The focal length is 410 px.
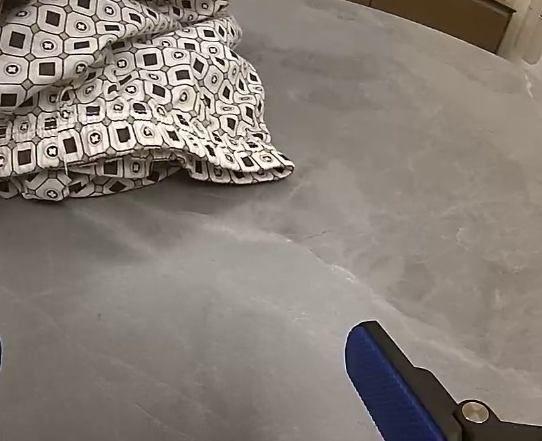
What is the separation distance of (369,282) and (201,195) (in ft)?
0.31

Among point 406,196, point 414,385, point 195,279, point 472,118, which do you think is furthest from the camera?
point 472,118

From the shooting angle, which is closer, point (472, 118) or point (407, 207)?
point (407, 207)

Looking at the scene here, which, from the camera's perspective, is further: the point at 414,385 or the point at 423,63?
the point at 423,63

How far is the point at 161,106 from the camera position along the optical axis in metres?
0.19

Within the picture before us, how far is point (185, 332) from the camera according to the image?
15.8 cm

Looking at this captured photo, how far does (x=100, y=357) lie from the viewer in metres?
0.14

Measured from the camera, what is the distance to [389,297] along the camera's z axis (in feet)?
0.63

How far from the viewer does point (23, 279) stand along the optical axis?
151 millimetres

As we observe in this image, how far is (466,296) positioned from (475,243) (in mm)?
43

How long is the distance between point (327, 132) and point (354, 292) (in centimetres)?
11.7

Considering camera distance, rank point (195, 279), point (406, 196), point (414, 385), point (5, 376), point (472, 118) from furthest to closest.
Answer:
1. point (472, 118)
2. point (406, 196)
3. point (195, 279)
4. point (5, 376)
5. point (414, 385)

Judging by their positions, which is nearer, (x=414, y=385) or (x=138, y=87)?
(x=414, y=385)

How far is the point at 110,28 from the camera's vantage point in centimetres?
16.6

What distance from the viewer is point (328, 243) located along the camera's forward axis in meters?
0.20

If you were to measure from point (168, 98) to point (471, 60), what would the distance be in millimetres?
426

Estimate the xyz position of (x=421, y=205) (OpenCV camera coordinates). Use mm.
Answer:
(93, -8, 242)

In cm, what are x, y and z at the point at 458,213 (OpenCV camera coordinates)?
(12.3, -0.3, 24.8)

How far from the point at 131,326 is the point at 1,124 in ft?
0.35

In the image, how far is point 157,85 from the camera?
0.616 ft

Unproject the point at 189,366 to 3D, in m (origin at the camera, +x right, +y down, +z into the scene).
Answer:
(-0.029, 0.056, 0.149)

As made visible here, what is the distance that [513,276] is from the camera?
0.736 feet

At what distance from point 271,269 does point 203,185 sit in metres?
0.06
